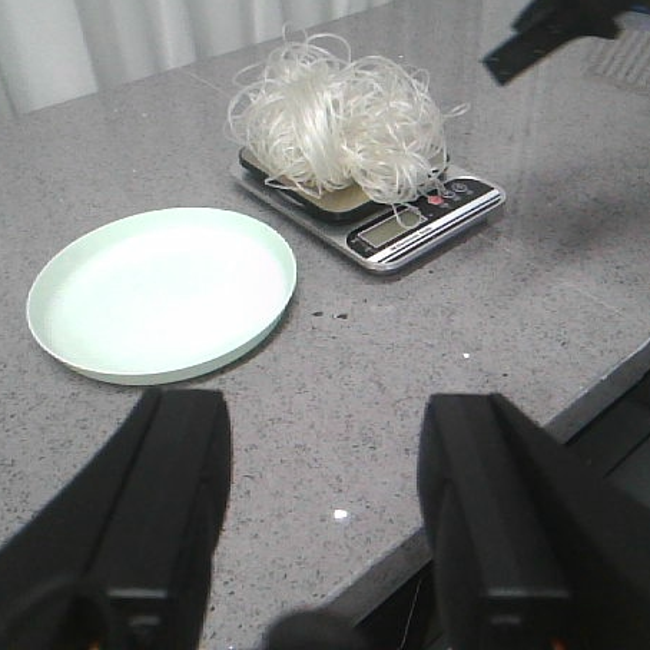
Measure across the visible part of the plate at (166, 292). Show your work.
True size ≈ 17.9 cm
Edge pixels: (31, 329), (295, 263)
Apparent size = √((295 - 31)² + (329 - 263)²) = 272 px
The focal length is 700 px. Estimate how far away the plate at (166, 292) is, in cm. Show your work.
Distance = focal length · true size / apparent size = 700 · 17.9 / 272 = 46.1 cm
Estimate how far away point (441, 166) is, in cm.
57.6
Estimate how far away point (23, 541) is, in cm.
7.6
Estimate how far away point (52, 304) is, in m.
0.486
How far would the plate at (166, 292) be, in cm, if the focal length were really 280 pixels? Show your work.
Distance = focal length · true size / apparent size = 280 · 17.9 / 272 = 18.4 cm
